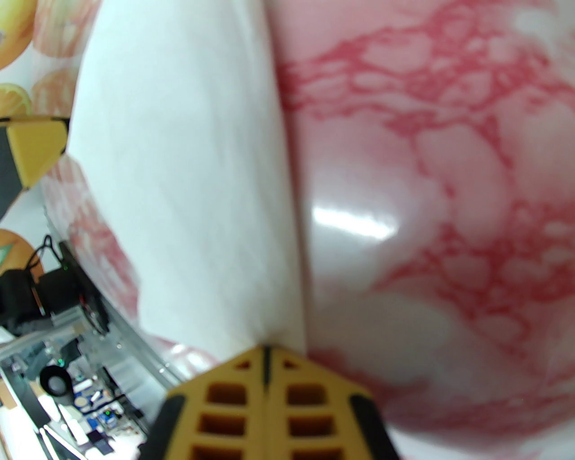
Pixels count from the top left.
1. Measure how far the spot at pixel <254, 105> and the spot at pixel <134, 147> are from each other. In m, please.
0.058 meters
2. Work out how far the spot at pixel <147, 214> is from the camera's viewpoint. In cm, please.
10.8 centimeters
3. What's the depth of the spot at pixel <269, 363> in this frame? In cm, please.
7.8 centimeters
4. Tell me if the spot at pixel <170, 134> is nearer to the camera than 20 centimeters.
Yes
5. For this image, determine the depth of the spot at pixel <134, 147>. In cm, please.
10.0 centimeters
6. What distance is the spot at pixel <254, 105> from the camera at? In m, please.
0.065 meters
